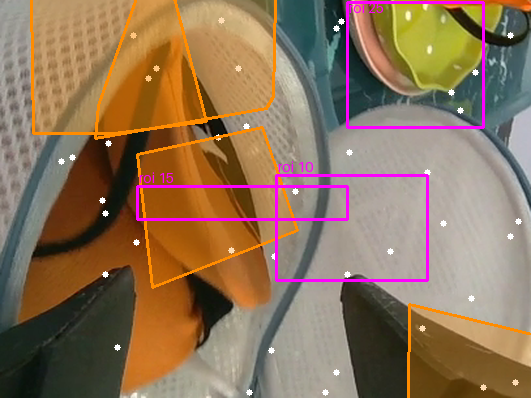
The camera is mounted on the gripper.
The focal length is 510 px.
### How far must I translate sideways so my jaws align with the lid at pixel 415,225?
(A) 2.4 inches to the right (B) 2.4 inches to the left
A

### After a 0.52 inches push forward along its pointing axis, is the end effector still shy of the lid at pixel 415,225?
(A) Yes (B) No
A

